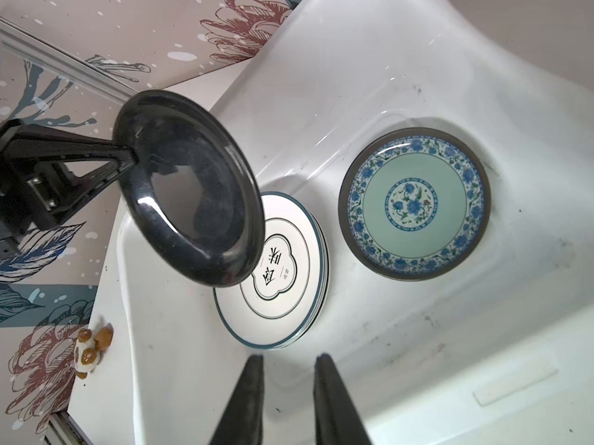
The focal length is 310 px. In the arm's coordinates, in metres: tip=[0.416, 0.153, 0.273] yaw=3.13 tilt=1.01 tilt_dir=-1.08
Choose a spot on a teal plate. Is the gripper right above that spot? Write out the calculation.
Teal plate: at (414, 198)
Going straight down, the gripper lands at: (452, 335)
Gap right in the picture ≈ -0.014 m
Gap up in the picture ≈ 0.126 m
Picture right, in the arm's axes = (cos(yaw), sin(yaw)) = (cos(3.13), sin(3.13)) = (-1.000, 0.012)
Picture up, in the arm's axes = (-sin(yaw), cos(yaw)) = (-0.012, -1.000)
Move = gap right × picture right + gap up × picture up = -0.014 × (-1.000, 0.012) + 0.126 × (-0.012, -1.000) = (0.012, -0.126) m
Goal = tip + move = (0.416, 0.153) + (0.012, -0.126) = (0.428, 0.027) m
Distance to move = √(0.012² + (-0.126)²) = 0.127 m
Lined up (within 0.02 m)? 0.127 ≥ 0.02, so no
